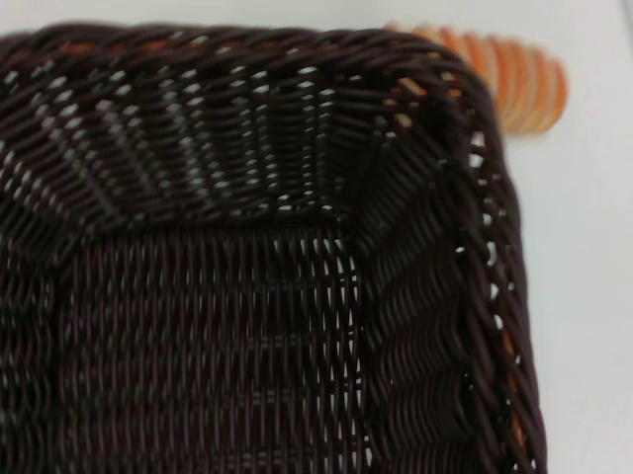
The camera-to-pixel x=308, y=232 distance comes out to fourteen inches.
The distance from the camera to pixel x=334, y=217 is fourteen inches.
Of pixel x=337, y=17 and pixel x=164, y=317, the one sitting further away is pixel x=337, y=17.
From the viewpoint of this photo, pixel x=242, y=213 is fourteen inches away.
